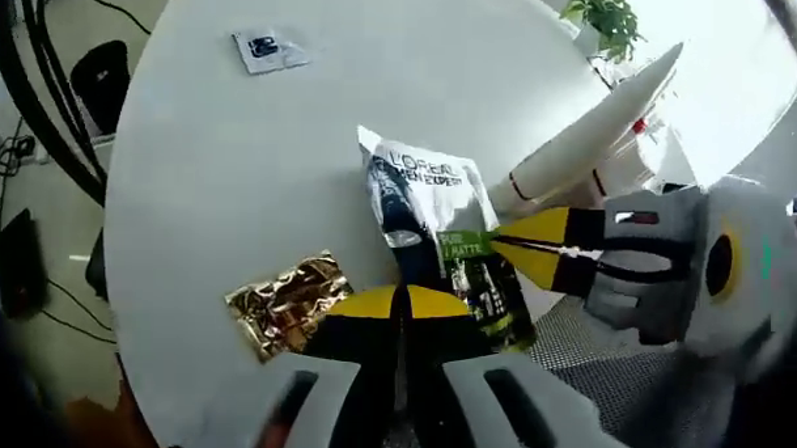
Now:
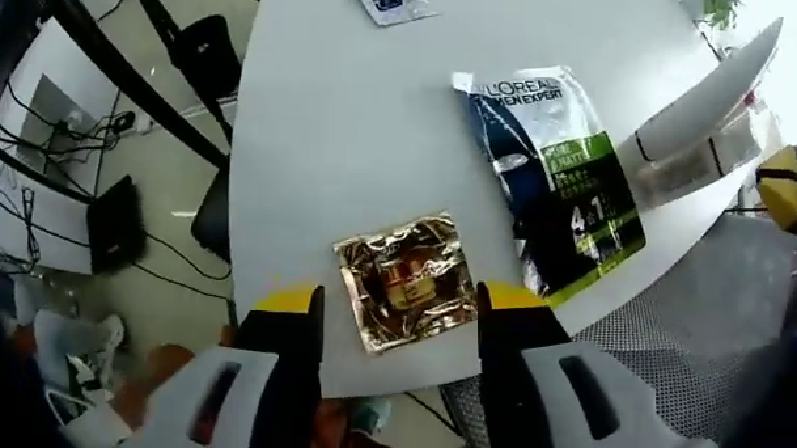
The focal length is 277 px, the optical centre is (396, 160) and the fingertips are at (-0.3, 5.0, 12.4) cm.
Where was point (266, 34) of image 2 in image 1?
[147, 74]
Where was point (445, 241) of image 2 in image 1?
[331, 278]
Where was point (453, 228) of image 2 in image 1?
[335, 265]
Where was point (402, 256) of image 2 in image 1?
[292, 299]
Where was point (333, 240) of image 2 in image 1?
[224, 292]
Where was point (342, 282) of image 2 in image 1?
[240, 333]
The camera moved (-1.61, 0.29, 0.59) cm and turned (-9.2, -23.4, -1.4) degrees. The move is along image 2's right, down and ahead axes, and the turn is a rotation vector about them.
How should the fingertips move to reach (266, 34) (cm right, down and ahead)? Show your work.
Match in image 1: (147, 74)
Lens distortion: too large to triangulate
Estimated depth ≈ 18.9 cm
Right of the camera ≈ -10.5 cm
Down from the camera ≈ -10.1 cm
Offset = (right, down, depth) − fingertips = (-10.5, -10.1, 18.9) − (-0.3, 5.0, 12.4) = (-10.2, -15.1, 6.5) cm
Between the fingers? no
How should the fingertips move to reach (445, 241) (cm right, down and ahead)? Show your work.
Match in image 1: (331, 278)
Lens distortion: too large to triangulate
Estimated depth ≈ 14.0 cm
Right of the camera ≈ 2.6 cm
Down from the camera ≈ 4.3 cm
Offset = (right, down, depth) − fingertips = (2.6, 4.3, 14.0) − (-0.3, 5.0, 12.4) = (2.9, -0.7, 1.6) cm
Between the fingers? no
